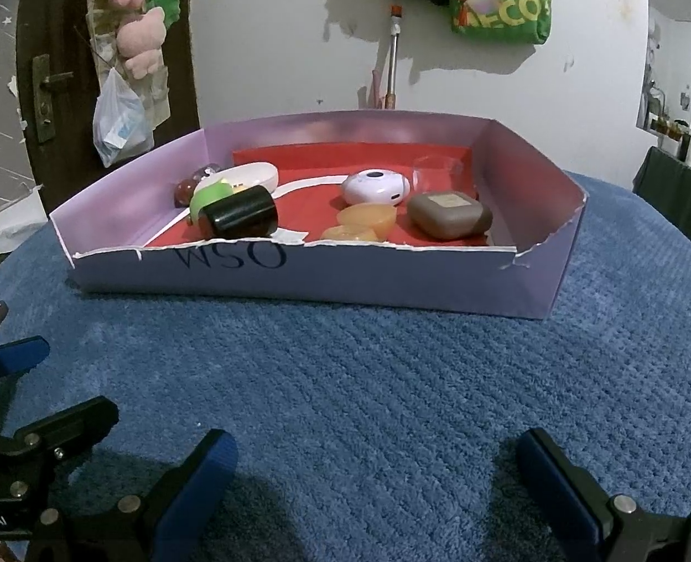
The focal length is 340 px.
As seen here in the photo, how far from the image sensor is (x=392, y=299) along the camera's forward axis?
0.519ft

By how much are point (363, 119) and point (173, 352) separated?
27.1cm

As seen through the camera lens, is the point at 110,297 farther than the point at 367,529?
Yes

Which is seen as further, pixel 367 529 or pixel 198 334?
pixel 198 334

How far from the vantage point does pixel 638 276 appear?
180 millimetres

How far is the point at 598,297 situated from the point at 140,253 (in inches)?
10.22

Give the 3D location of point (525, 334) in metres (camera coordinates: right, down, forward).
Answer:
(0.084, 0.023, 0.142)

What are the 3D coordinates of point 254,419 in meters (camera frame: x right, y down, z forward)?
(-0.035, 0.051, 0.117)

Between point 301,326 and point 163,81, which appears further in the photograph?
point 163,81

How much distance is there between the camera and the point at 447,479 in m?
0.091

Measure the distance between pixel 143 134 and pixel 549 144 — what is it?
1.354 meters

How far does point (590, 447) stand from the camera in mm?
90

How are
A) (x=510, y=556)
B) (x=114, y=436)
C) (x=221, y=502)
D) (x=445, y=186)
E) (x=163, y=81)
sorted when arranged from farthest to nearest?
(x=163, y=81) → (x=445, y=186) → (x=114, y=436) → (x=221, y=502) → (x=510, y=556)

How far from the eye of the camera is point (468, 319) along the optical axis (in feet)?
0.502

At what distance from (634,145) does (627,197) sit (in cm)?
103.4

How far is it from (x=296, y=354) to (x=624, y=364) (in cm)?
15.7

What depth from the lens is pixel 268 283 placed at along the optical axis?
6.44 inches

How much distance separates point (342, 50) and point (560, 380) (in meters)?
1.257

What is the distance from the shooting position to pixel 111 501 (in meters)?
0.085

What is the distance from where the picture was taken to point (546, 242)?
0.122 metres

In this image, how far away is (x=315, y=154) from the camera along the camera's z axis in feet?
1.103

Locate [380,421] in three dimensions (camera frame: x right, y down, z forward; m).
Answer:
(0.012, 0.050, 0.112)

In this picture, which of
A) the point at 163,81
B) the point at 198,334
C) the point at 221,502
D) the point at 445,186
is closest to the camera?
the point at 221,502
